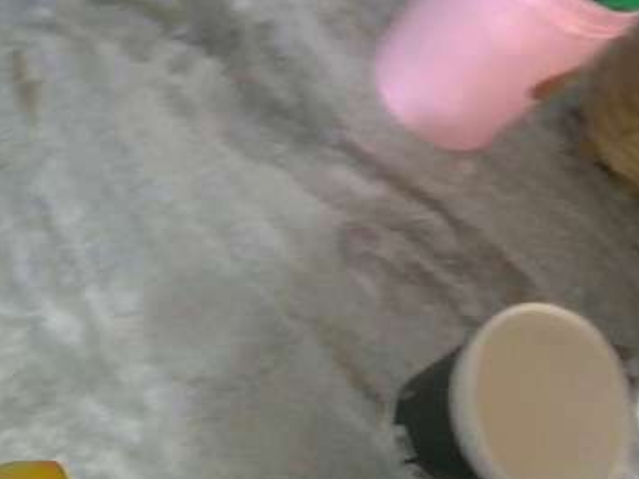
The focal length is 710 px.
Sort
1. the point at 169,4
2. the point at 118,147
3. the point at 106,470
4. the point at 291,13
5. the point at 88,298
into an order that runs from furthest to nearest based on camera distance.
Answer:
the point at 291,13, the point at 169,4, the point at 118,147, the point at 88,298, the point at 106,470

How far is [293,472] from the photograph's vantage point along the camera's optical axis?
0.364 m

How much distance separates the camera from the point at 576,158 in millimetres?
507

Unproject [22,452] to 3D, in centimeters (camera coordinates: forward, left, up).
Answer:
(33.0, 12.9, -9.3)

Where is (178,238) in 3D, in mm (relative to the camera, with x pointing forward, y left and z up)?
(387, 73, 1)

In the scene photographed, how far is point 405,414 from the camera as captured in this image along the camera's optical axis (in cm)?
36.1

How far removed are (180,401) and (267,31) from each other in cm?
23.2

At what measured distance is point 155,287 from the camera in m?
0.374

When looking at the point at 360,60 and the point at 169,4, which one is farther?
the point at 360,60

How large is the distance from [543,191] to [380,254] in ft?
0.463

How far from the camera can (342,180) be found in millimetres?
433

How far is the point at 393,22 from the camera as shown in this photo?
465 millimetres

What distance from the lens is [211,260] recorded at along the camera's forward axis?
1.276 feet

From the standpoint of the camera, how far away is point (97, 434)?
342 mm

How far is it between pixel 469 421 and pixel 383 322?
0.130 meters

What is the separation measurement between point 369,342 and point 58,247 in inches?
6.59

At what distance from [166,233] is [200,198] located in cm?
2.8

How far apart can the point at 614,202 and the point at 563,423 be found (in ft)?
0.853

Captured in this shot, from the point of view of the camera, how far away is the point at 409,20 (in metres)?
0.431

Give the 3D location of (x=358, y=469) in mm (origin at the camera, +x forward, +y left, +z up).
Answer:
(376, -21, -120)

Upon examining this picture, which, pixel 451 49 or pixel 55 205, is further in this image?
pixel 451 49

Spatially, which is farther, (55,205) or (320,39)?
(320,39)

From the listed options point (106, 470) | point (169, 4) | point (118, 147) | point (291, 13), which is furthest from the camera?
point (291, 13)
